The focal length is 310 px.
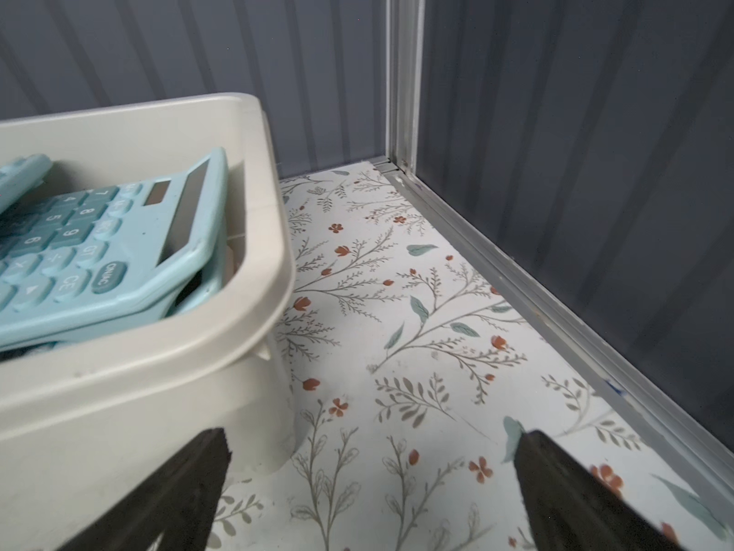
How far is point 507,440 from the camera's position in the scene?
0.193 m

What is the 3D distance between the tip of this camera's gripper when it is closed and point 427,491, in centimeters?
10.8

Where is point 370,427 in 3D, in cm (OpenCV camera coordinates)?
(0.3, 9.2, 20.3)

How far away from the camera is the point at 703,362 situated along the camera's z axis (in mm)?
219

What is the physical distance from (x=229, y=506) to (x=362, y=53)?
471 millimetres

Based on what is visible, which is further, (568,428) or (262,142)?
(568,428)

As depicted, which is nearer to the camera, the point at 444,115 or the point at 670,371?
the point at 670,371

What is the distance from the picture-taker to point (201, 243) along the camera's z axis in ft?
0.430

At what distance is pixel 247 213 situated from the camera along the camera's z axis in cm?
11.1

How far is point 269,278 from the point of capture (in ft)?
0.287

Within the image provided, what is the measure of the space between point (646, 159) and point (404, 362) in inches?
8.66

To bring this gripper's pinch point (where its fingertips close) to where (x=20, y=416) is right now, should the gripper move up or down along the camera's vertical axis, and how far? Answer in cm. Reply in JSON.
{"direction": "up", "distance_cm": 2.1}

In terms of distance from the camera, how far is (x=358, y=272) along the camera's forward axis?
0.995 ft

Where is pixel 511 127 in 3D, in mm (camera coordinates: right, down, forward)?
(149, -142, 310)

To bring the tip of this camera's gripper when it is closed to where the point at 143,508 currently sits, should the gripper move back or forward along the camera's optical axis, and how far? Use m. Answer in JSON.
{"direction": "back", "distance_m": 0.032}

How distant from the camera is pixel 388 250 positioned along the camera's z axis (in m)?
0.325

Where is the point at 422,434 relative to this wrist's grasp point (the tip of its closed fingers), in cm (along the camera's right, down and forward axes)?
(3.3, 4.6, 10.2)

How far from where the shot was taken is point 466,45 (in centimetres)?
33.3

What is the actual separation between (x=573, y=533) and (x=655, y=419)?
0.731 ft

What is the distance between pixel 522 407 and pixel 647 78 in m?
0.221

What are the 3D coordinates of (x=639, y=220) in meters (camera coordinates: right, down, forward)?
(0.208, -0.039, 0.229)

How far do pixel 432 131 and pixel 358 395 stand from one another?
366 mm

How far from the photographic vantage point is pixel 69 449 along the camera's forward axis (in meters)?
0.094

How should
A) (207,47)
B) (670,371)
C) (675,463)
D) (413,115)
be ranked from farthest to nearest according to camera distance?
(413,115) > (207,47) > (670,371) > (675,463)

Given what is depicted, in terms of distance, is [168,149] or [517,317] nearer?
[168,149]

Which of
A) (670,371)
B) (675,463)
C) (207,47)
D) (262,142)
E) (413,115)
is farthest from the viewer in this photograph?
(413,115)

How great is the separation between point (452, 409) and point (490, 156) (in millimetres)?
270
